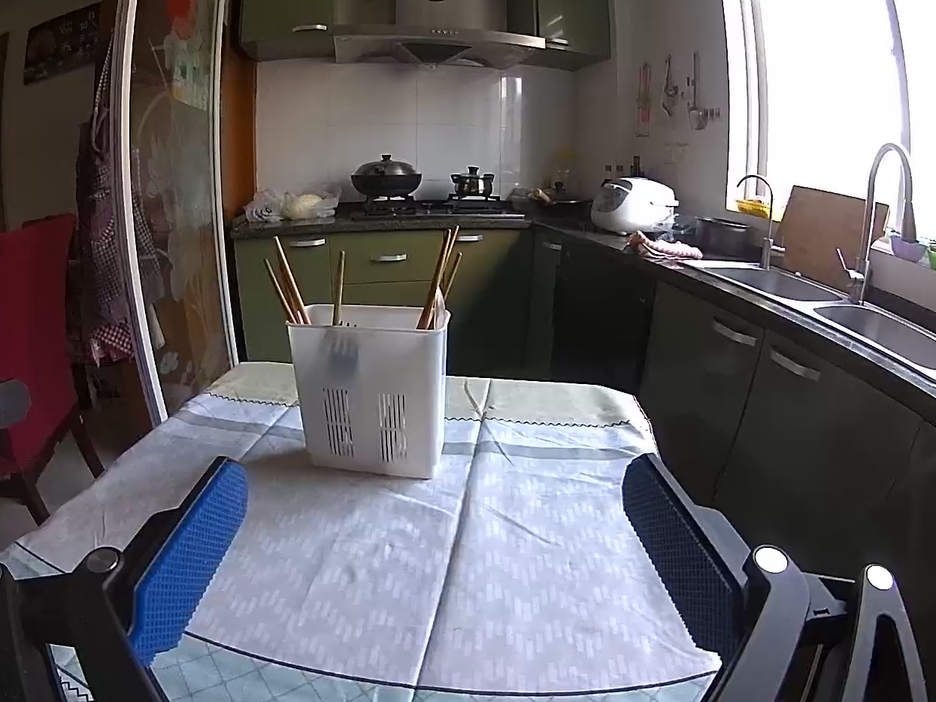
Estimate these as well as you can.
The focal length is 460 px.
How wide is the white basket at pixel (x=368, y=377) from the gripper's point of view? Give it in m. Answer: About 0.136 m
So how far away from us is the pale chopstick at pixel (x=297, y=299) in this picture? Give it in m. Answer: About 0.407 m
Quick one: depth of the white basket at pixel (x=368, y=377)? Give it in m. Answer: About 0.401 m
